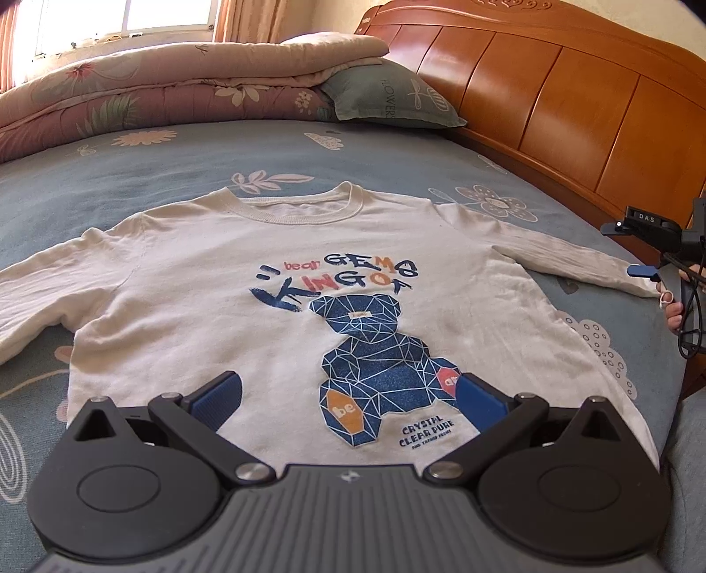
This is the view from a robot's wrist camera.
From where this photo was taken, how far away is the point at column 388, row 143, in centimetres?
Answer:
about 71.3 centimetres
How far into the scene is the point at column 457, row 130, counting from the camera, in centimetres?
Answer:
about 92.2 centimetres
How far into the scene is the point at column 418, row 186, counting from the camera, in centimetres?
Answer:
about 51.4 centimetres
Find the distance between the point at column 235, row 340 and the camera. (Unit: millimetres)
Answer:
about 201 millimetres
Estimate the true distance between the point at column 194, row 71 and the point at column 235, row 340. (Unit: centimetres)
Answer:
about 79.7 centimetres
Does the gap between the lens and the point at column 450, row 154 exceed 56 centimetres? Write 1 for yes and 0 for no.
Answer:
1
